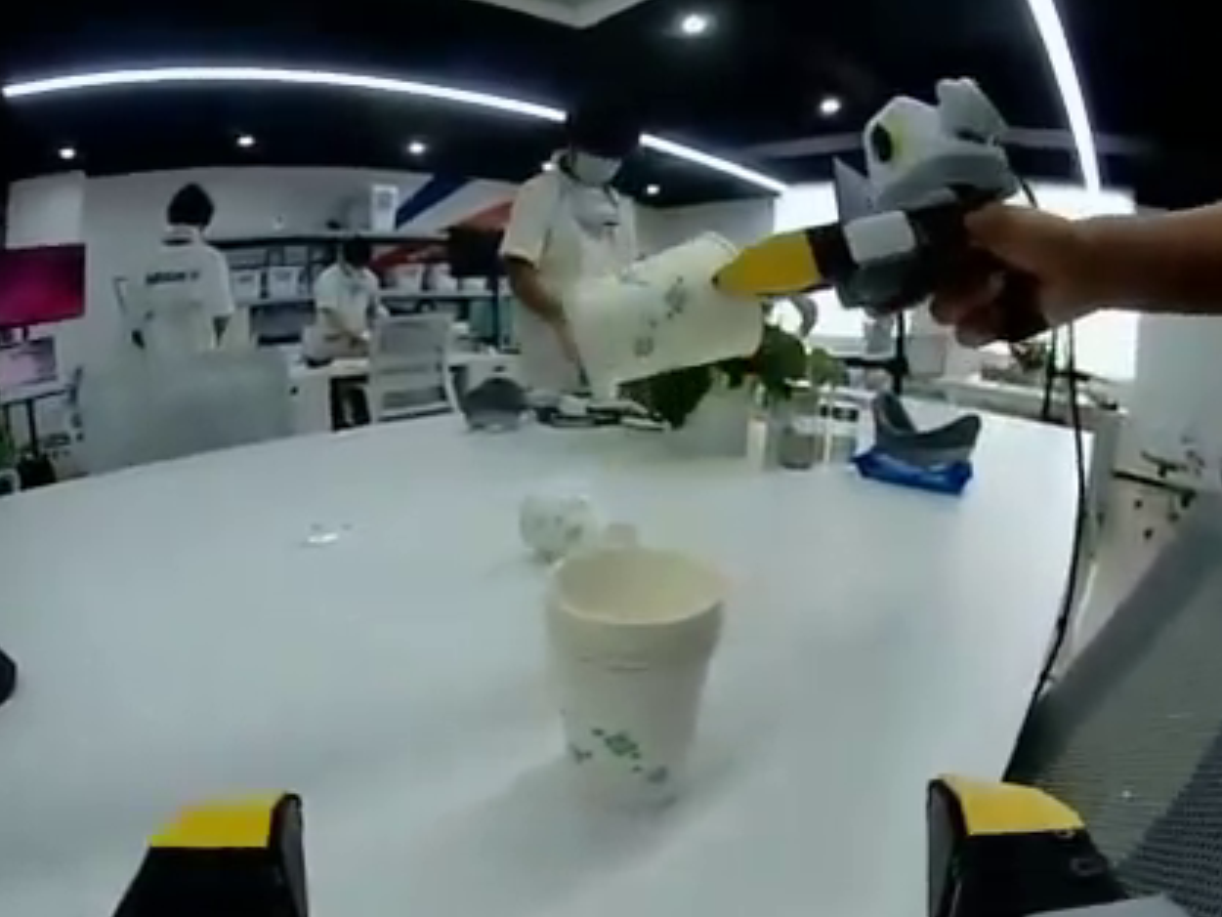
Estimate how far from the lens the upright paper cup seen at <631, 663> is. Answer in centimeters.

22.2 centimeters

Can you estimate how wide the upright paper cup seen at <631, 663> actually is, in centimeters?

6.3 centimeters

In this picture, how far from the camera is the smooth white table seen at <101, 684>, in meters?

0.299 meters

